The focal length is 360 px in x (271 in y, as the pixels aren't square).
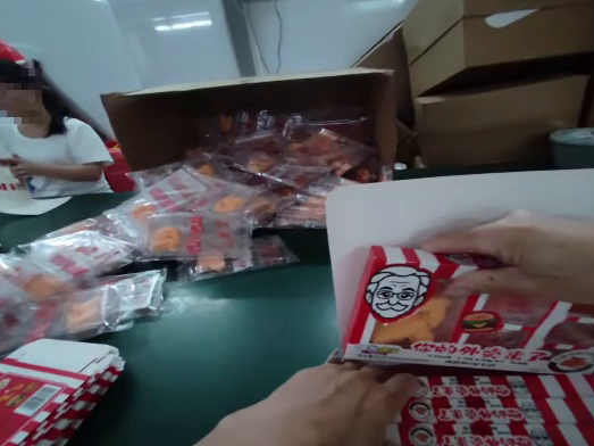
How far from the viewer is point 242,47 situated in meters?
1.830

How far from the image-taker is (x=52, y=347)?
1.602ft

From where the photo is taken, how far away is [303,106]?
1171 millimetres

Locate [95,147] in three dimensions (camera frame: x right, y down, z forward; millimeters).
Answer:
(-805, -397, 1484)

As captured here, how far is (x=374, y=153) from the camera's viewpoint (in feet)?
3.388

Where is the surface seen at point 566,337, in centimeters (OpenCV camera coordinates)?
(22.2, 12.6, 28.1)

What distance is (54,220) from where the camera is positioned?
4.465ft

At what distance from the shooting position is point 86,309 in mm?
588

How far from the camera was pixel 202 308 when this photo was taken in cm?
62.1

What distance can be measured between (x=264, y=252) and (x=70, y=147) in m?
1.141

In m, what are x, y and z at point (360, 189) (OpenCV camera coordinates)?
(0.044, -0.030, 0.249)

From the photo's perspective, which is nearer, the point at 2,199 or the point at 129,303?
the point at 129,303

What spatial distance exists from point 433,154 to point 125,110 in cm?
108.6

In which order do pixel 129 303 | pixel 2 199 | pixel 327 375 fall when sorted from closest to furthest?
pixel 327 375 < pixel 129 303 < pixel 2 199

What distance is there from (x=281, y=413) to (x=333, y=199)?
179 mm

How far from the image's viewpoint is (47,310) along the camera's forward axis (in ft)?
1.932

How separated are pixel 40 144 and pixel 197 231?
104.6cm

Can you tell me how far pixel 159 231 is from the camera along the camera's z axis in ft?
2.479

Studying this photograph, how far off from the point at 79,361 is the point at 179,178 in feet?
1.882

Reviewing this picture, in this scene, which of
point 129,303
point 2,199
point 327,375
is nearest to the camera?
point 327,375

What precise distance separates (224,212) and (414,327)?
0.596m
